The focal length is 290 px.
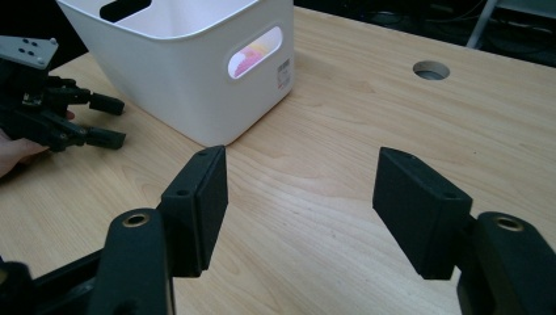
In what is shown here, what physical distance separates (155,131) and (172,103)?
0.09 m

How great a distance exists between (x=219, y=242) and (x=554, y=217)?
30.6 cm

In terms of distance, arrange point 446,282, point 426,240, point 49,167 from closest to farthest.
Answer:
point 426,240 < point 446,282 < point 49,167

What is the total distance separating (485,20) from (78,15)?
1.66m

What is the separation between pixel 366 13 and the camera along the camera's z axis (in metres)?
1.88

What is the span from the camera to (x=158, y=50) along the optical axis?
23.9 centimetres

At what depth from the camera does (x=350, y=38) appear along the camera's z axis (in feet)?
1.60

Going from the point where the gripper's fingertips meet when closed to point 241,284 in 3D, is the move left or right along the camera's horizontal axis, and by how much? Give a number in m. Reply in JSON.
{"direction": "left", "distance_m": 0.039}

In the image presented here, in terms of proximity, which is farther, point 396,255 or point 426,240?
point 396,255

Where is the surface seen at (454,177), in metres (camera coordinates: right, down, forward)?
(0.182, 0.021, 0.292)

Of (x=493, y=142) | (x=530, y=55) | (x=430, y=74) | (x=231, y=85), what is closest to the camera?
(x=231, y=85)

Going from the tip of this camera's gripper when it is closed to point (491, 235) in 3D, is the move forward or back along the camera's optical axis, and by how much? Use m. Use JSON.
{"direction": "back", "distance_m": 0.052}

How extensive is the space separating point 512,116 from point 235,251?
357 mm

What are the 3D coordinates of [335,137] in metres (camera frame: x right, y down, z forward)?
(0.069, -0.024, 0.343)

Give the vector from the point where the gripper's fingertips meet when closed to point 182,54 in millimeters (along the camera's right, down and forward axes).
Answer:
(-88, -92, 124)

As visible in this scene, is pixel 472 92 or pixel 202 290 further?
pixel 472 92

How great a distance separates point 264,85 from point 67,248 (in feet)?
0.87

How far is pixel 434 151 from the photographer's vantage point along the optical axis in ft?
1.04

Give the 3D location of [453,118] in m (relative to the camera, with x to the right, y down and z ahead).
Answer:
(0.214, -0.047, 0.345)

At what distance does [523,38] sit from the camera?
62.62 inches

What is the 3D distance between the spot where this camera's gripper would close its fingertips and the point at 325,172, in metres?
0.20

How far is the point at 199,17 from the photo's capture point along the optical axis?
0.46m

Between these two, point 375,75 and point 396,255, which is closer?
point 396,255

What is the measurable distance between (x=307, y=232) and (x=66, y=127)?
0.943 feet

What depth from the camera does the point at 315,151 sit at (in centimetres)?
33.1

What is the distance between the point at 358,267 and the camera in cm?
24.4

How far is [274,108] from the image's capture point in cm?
38.6
